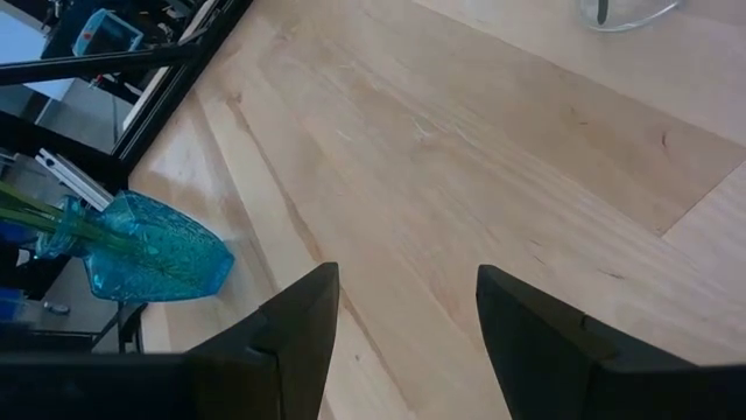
The distance between the lens and the blue vase is 28 cm.
In the photo, the blue vase is found to the left of the gripper.
